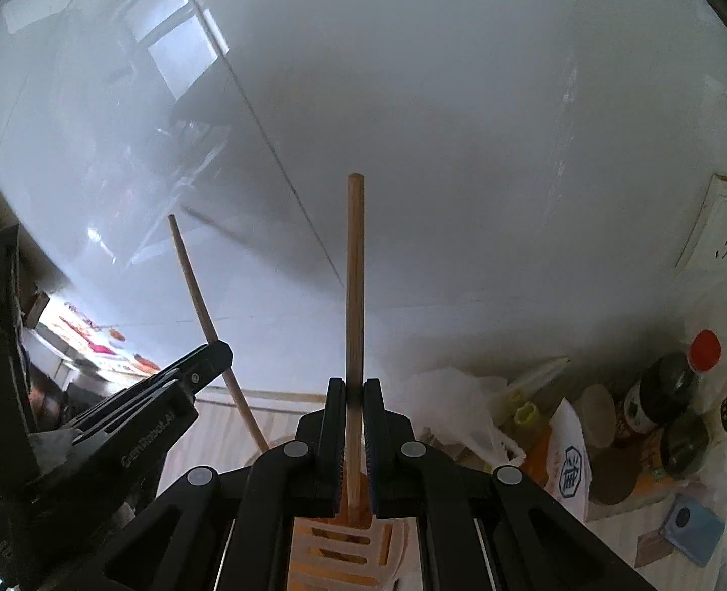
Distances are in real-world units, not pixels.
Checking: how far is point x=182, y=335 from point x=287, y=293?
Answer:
Roughly 7.7 inches.
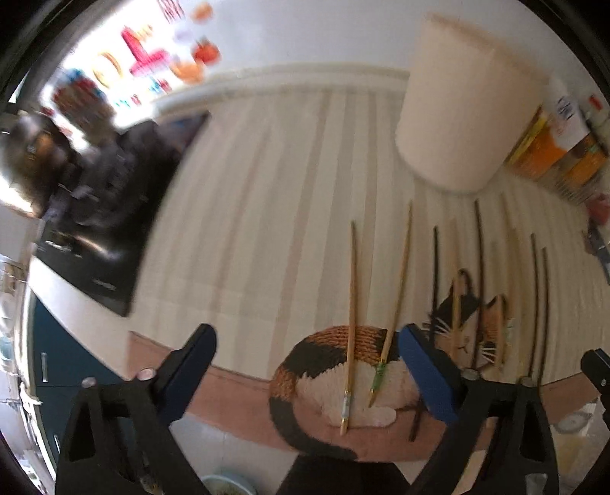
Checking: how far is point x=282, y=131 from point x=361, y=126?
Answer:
Roughly 4.8 inches.
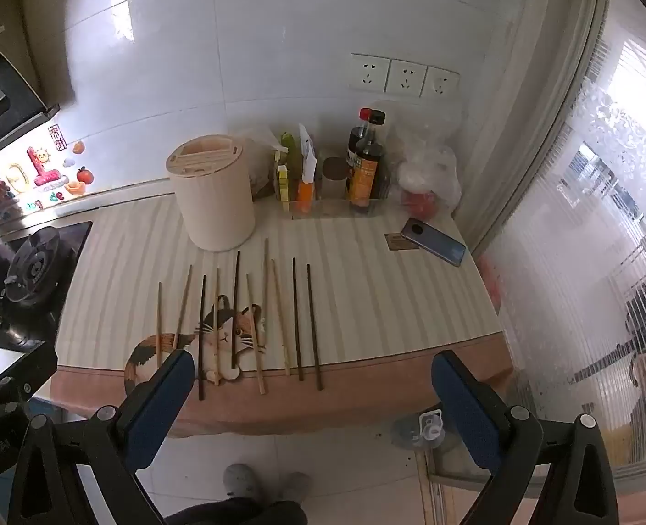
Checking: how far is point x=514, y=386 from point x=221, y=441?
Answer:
Roughly 41.8 inches.
